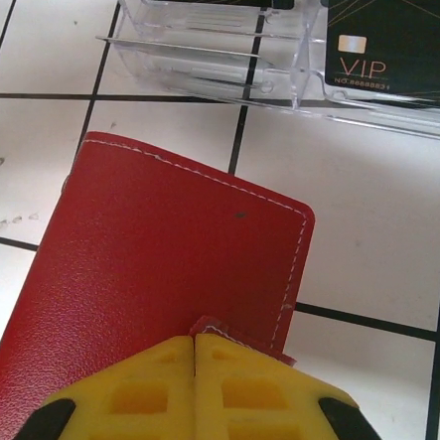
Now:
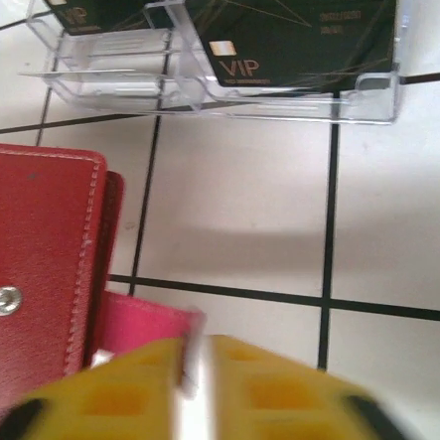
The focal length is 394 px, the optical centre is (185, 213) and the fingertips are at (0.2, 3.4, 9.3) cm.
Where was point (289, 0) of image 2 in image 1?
out of view
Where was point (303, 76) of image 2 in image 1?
[434, 88]
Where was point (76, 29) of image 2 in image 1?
out of view
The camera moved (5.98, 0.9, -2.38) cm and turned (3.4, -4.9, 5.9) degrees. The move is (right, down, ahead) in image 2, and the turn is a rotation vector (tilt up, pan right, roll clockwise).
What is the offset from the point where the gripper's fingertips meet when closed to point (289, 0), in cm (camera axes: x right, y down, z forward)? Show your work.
Match in image 1: out of view, so can't triangulate
Depth by eye ≈ 15.2 cm
Right of the camera = (x − centre x) × depth ÷ focal length = (289 − 185) × 15.2 ÷ 394 = 4.0 cm
Down from the camera = (y − centre y) × depth ÷ focal length = (0 − 213) × 15.2 ÷ 394 = -8.2 cm
From the fingertips = (right, down, depth) − fingertips = (4.0, -8.2, 15.2) − (0.2, 3.4, 9.3) = (3.8, -11.6, 5.9) cm
If I closed now, would that point be between the fingertips? no
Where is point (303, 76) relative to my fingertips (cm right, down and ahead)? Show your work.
Match in image 1: (434, 88)
Lens distortion: small
Corrected for the turn = (434, 88) rotated by (-3.4, 4.9, -5.9) degrees = (464, 79)
Shift in x = 464 − 303 = 161 px
Pixels from centre = 464 − 185 = 279 px
Depth = (focal length × move right − pixels from centre × move ahead) ÷ shift = (394 × 5.98 − 279 × (-2.38)) ÷ 161 = (2356.12 − (-664.02)) ÷ 161 = 3020.14 ÷ 161 = 18.8 cm
Right of the camera = (x − centre x) × depth ÷ focal length = (303 − 185) × 18.8 ÷ 394 = 5.6 cm
Down from the camera = (y − centre y) × depth ÷ focal length = (76 − 213) × 18.8 ÷ 394 = -6.5 cm
From the fingertips = (right, down, depth) − fingertips = (5.6, -6.5, 18.8) − (0.2, 3.4, 9.3) = (5.4, -9.9, 9.5) cm
If I closed now, would that point be between the fingertips? no
